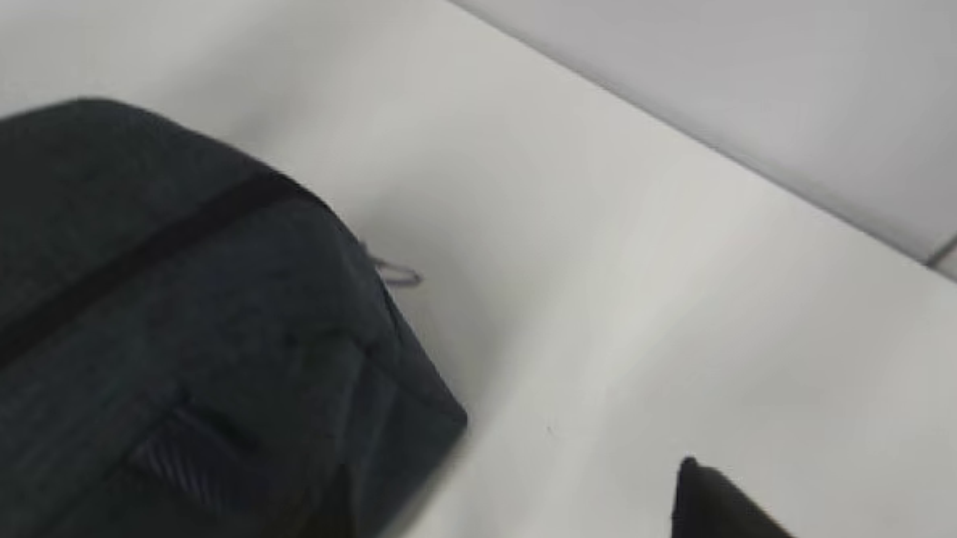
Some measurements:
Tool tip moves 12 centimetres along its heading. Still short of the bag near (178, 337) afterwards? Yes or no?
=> no
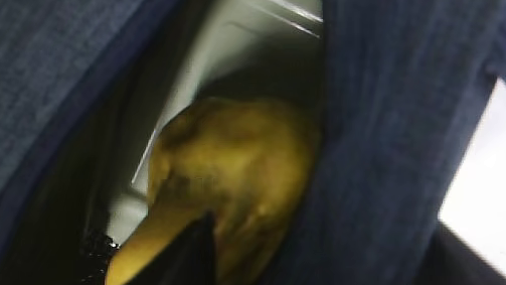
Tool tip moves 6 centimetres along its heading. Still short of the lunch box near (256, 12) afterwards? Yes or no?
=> yes
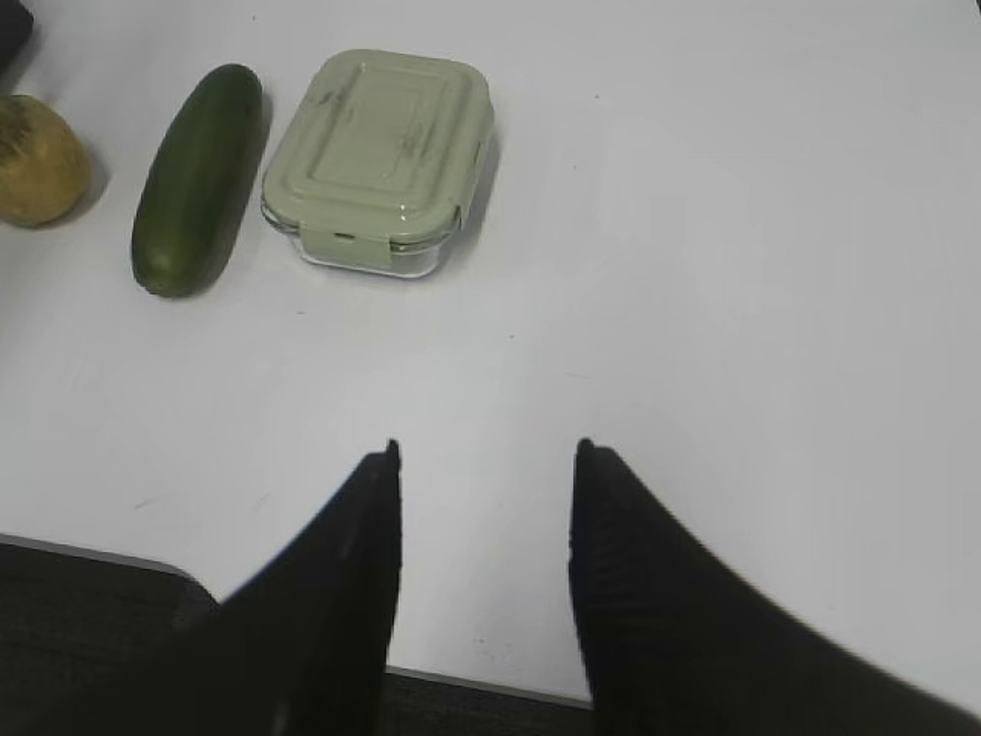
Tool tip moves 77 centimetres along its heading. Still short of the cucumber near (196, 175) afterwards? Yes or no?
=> no
